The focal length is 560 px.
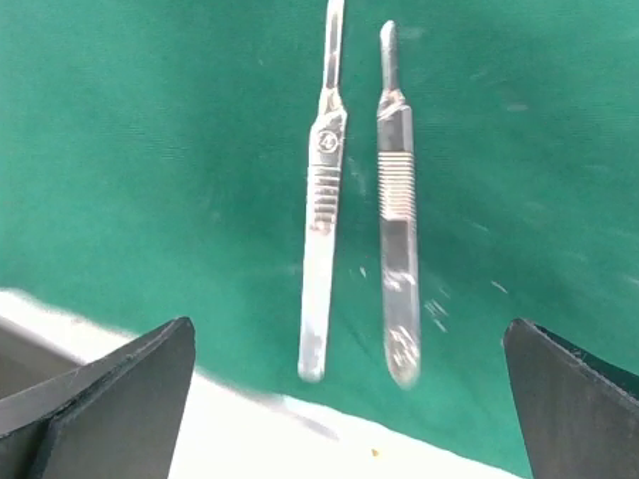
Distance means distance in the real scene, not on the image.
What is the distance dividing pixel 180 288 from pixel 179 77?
0.072m

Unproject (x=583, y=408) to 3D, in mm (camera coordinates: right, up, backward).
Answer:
(48, -31, -97)

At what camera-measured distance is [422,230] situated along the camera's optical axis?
0.166 meters

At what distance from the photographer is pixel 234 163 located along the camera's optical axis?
170 mm

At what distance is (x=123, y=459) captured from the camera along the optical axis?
10.5cm

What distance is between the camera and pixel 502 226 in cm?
15.9

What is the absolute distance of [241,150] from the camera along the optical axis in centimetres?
16.8

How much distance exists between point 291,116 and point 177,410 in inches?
3.30

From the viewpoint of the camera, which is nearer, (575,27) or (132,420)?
(132,420)

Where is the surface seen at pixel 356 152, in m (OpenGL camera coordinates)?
(0.011, 0.025, -0.160)

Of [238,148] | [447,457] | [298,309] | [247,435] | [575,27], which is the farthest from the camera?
[247,435]

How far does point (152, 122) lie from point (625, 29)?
130 millimetres

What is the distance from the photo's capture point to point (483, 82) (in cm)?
14.3

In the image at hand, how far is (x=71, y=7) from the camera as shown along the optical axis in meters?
0.161

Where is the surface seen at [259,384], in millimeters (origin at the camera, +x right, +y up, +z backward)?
(-22, -55, -209)

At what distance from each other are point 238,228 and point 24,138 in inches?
2.91

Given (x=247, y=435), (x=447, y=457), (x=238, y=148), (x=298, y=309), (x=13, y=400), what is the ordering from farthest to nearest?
(x=247, y=435)
(x=447, y=457)
(x=298, y=309)
(x=238, y=148)
(x=13, y=400)

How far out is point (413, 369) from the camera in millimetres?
189

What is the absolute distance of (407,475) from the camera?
223mm

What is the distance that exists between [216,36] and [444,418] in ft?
0.479

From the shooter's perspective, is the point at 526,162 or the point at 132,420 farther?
the point at 526,162

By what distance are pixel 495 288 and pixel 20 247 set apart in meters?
0.165

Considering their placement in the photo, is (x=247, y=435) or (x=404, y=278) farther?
(x=247, y=435)
